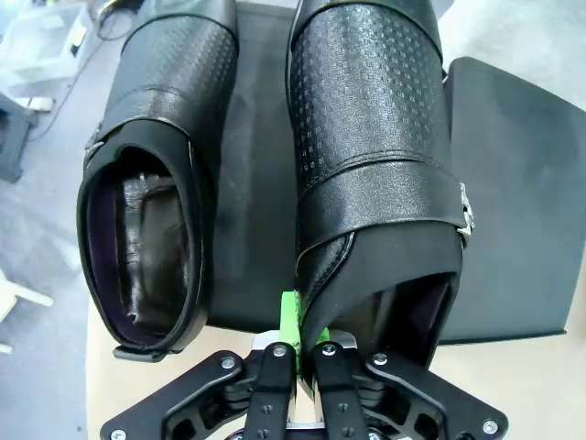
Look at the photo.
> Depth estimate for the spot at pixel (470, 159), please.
24.0 centimetres
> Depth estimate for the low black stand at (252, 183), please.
23.2 centimetres
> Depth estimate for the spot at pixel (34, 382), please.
101.7 centimetres
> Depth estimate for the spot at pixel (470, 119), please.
23.6 centimetres
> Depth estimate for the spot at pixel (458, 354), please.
31.8 centimetres
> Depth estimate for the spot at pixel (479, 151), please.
24.0 centimetres
